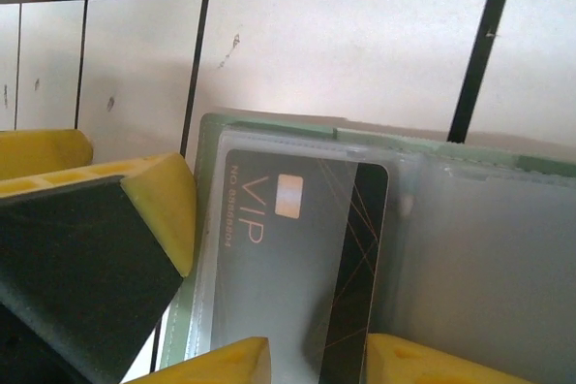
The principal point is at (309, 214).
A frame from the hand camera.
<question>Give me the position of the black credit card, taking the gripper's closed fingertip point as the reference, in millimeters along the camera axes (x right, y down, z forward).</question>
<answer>(-7, -27, 13)</answer>
